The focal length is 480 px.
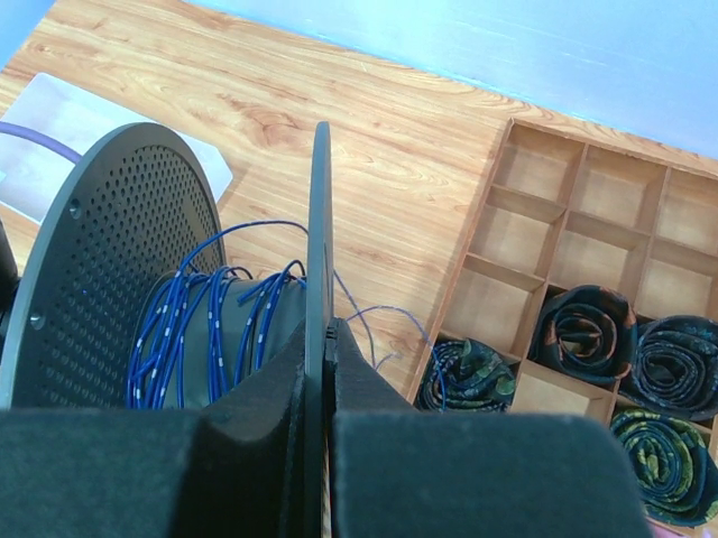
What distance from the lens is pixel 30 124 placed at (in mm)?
622

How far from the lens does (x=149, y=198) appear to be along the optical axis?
0.157 metres

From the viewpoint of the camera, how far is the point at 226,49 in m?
0.667

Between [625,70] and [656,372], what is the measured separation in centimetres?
31.1

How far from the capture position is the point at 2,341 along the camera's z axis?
289 millimetres

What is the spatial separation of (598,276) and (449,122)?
25.2 centimetres

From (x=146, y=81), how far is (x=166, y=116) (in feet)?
0.234

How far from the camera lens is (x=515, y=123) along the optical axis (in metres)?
0.542

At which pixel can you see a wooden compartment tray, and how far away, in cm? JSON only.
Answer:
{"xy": [649, 224], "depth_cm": 50.5}

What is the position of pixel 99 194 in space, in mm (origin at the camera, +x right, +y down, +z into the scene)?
(-71, -20, 130)

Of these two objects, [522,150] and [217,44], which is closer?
[522,150]

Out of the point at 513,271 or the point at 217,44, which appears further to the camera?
the point at 217,44

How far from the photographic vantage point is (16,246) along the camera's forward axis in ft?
1.936

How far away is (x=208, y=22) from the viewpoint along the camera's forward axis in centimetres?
68.6

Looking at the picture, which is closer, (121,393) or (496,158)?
(121,393)

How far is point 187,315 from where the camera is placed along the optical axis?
15.8 cm

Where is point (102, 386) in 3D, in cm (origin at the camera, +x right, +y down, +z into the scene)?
(-7.2, 3.3, 13.3)

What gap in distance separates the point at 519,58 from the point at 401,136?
0.524 feet
